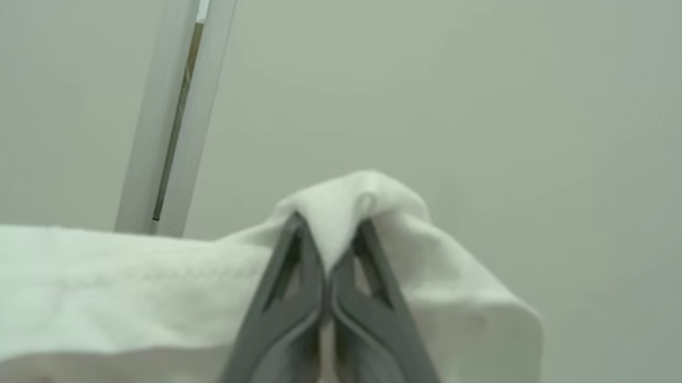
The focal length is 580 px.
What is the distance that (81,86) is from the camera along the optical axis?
669 millimetres

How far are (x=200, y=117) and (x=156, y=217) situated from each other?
0.421 feet

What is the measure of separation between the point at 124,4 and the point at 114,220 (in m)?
0.26

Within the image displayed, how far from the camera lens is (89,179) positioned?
0.67 meters

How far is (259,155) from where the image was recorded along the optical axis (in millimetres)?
645

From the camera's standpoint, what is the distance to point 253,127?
646 mm

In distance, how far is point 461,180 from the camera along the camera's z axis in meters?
0.64

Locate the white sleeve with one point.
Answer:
[86,308]

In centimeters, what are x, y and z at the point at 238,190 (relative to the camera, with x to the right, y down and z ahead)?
(-11.4, -0.1, 64.3)

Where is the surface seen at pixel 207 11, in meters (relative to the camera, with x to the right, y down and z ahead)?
(-0.153, -0.209, 0.658)

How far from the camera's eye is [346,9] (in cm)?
65.0

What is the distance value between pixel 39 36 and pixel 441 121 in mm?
486

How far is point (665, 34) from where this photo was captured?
0.64 meters

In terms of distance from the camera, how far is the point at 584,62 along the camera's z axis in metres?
0.64

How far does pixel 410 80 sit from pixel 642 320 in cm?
35.2
